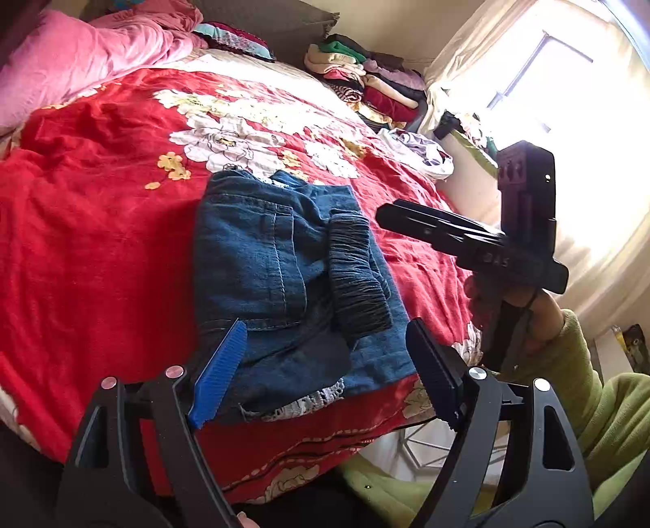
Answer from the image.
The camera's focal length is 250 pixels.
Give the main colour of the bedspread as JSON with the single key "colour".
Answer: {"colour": "red"}
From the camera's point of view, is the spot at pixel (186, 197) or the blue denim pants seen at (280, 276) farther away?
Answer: The spot at pixel (186, 197) lies farther out.
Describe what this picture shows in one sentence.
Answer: A folded denim garment lies on a red floral bedspread between dark gripper jaws, with a stack of folded clothes behind it, a bright window to the right, and a hand holding another black device.
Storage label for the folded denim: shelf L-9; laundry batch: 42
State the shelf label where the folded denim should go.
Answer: The folded denim should go on shelf L-9.
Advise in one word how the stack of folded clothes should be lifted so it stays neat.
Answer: Carefully
